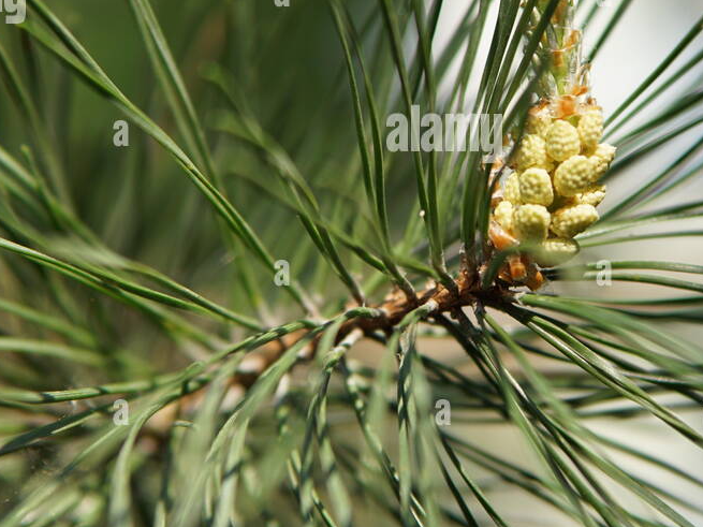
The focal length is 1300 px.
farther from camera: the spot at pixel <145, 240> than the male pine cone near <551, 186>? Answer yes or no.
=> yes
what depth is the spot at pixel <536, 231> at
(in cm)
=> 12.6 centimetres
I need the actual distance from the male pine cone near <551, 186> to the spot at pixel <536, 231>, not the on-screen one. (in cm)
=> 0.5 centimetres
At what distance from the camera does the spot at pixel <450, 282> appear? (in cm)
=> 13.3 centimetres
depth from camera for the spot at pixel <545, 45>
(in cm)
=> 12.8 centimetres
